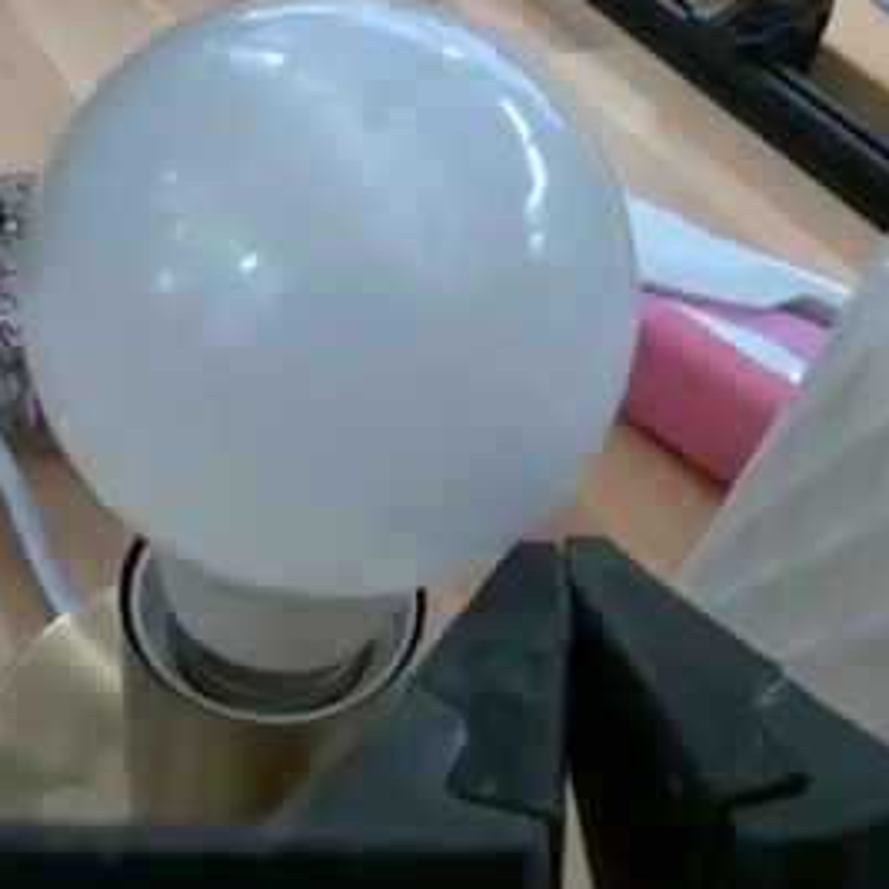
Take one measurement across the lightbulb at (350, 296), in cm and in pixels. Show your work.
Physical size ≈ 5.3 cm
Edges: (24, 296), (634, 296)
Apparent size = 634 - 24 = 610 px
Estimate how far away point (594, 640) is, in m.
0.08
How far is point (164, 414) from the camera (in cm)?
8.5
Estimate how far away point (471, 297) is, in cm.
8.6
